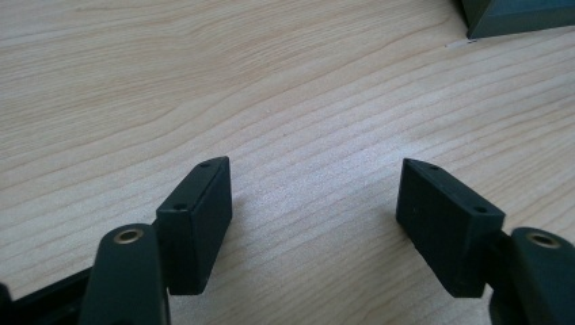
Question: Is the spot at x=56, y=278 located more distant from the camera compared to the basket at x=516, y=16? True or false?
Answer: false

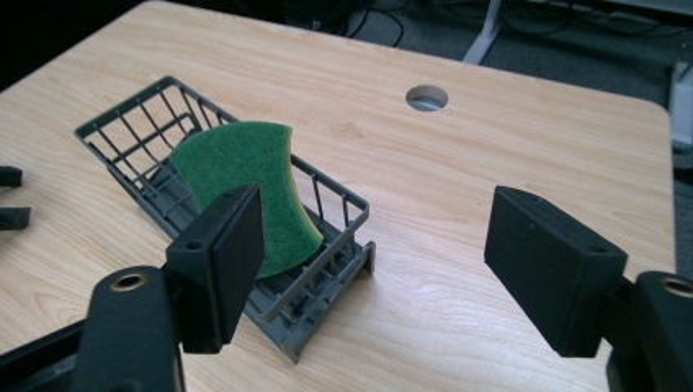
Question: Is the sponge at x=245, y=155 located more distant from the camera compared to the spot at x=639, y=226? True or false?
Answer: false

